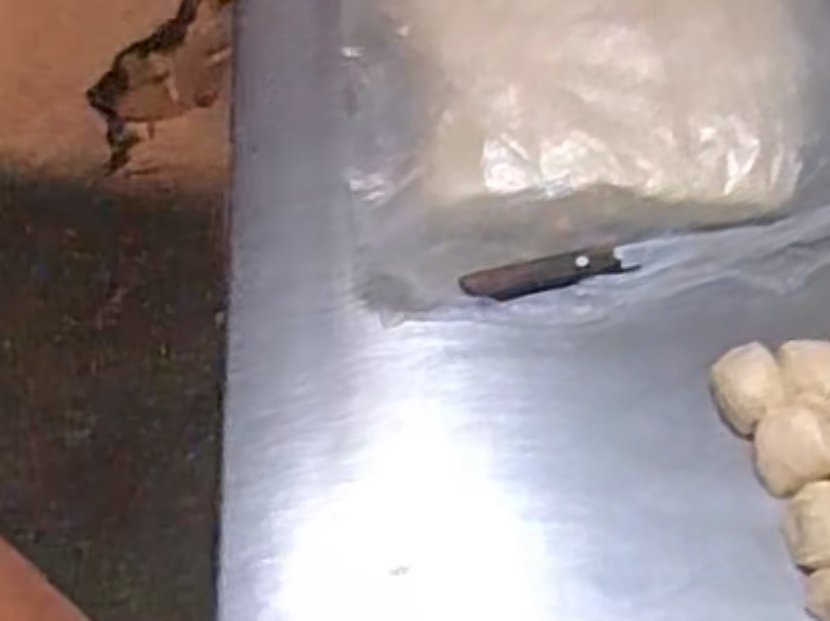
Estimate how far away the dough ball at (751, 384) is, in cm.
63.8
